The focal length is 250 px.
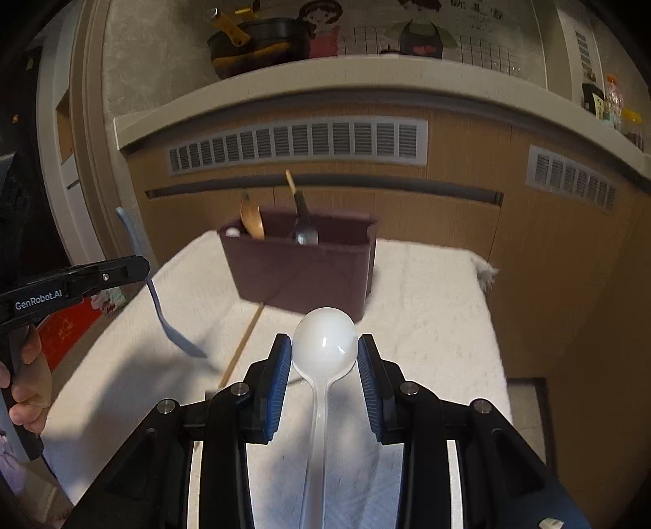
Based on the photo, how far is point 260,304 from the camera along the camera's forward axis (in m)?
0.327

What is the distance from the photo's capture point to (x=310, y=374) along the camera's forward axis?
112 millimetres

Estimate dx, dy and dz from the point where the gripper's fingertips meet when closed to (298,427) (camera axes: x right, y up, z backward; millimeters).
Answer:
(-24, -98, -63)

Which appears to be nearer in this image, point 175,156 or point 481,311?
point 481,311

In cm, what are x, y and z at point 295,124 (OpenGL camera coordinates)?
(-5.2, 27.2, -38.8)

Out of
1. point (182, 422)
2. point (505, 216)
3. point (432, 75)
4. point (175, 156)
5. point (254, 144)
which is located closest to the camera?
point (182, 422)

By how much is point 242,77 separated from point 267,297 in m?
0.393

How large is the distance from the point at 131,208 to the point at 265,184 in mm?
489

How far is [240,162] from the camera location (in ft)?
1.500

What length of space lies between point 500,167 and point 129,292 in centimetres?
106.8

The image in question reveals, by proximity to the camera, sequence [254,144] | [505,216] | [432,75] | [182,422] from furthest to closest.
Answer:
[254,144] → [505,216] → [432,75] → [182,422]

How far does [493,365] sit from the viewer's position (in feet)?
0.723

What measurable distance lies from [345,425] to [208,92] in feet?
1.880

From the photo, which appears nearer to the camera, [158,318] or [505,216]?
[158,318]

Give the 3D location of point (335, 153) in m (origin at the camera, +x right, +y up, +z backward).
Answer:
(0.021, 0.215, -0.402)

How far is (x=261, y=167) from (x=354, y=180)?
0.185 meters

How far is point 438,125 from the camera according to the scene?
0.324 meters

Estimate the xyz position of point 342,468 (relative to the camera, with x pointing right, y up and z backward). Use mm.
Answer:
(15, -156, -158)

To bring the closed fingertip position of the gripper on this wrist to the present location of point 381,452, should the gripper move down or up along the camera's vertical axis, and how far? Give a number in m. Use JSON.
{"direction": "down", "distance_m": 0.110}

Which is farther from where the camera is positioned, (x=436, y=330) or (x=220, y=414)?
(x=436, y=330)

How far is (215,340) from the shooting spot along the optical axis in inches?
11.04

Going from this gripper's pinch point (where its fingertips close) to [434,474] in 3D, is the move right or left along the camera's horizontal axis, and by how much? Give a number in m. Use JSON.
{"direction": "right", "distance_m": 0.024}

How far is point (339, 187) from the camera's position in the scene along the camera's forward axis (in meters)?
0.443

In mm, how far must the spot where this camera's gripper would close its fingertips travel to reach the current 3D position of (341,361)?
17

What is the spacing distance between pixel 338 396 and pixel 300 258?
0.144 m

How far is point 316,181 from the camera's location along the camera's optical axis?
17.74 inches

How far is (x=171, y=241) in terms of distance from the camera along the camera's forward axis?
0.653 meters
